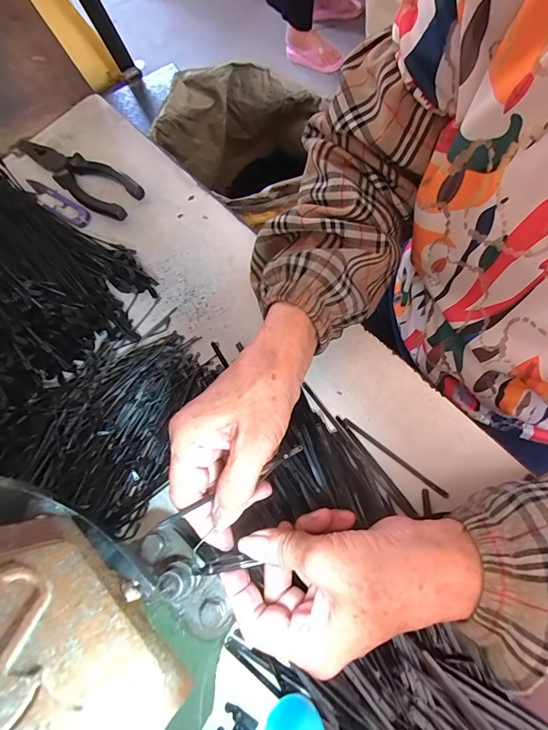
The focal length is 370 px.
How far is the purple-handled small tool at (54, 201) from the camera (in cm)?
39.4
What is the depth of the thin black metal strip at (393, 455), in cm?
29.8
